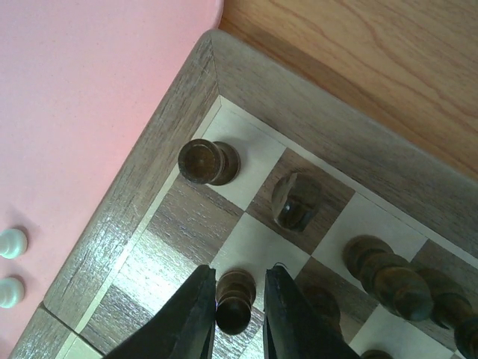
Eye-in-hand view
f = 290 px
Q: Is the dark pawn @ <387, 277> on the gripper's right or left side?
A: Right.
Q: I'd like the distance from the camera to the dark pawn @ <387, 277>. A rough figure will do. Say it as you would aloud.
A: Three inches.
